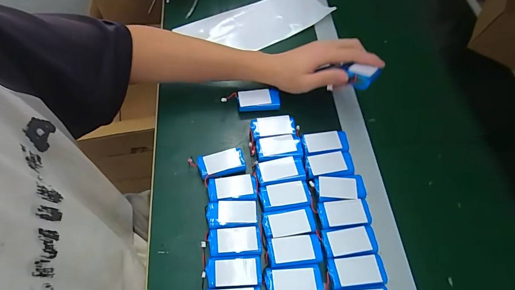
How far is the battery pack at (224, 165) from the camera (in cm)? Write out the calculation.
Endpoints: (198, 169), (244, 158)
True size ≈ 7.0 cm
Size in the image = sqrt((244 - 198)^2 + (169 - 158)^2) = 47 px
Focal length ≈ 290 px
Distance from the camera = focal length * true size / size in the image = 290 * 7.0 / 47 = 43.2 cm
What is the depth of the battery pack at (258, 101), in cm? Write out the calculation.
Endpoints: (237, 101), (280, 98)
True size ≈ 7.1 cm
Size in the image = sqrt((280 - 237)^2 + (101 - 98)^2) = 43 px
Distance from the camera = focal length * true size / size in the image = 290 * 7.1 / 43 = 47.9 cm
